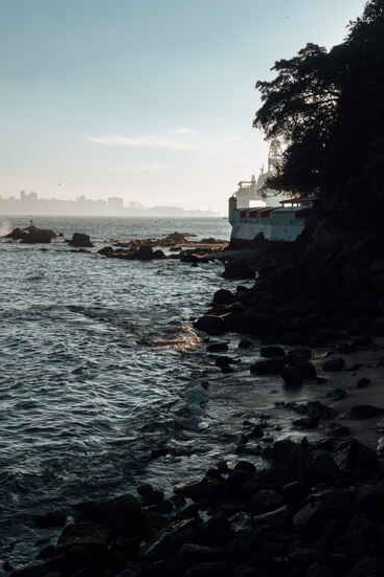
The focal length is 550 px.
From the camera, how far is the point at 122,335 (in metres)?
23.1

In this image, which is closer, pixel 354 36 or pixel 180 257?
pixel 354 36

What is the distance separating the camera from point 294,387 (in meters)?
14.8

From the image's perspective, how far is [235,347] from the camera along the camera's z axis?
20401mm

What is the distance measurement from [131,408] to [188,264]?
43.3 m

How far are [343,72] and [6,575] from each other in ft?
97.5

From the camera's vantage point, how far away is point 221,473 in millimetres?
9758

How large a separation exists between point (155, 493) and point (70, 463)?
243cm

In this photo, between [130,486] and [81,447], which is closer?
[130,486]

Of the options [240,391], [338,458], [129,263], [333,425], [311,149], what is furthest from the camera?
[129,263]

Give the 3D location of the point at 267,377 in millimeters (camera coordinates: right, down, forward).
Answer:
(2214, 2615, 16091)

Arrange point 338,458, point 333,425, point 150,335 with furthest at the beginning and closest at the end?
point 150,335 > point 333,425 > point 338,458

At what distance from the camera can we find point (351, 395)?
1354 centimetres

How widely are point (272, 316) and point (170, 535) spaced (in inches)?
615

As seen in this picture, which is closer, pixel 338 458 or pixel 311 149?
pixel 338 458

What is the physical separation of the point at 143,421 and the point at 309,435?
393cm

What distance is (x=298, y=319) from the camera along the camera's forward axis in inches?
853

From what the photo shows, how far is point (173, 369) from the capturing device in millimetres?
17606

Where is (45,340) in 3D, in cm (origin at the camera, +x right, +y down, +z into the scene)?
(-592, 212, 2212)

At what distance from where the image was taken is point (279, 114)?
33200 mm

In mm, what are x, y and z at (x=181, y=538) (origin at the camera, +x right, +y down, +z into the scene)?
(-137, 3277, 7184)

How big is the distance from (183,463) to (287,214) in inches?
1789

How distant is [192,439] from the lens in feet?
38.7
